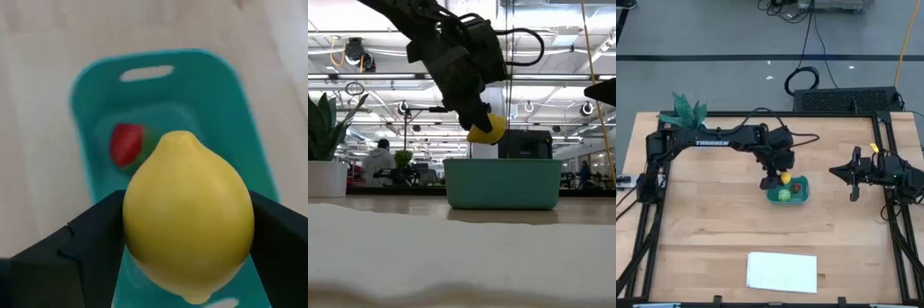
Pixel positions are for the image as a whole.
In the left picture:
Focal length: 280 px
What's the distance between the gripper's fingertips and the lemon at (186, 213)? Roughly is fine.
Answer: Close to 1 inch.
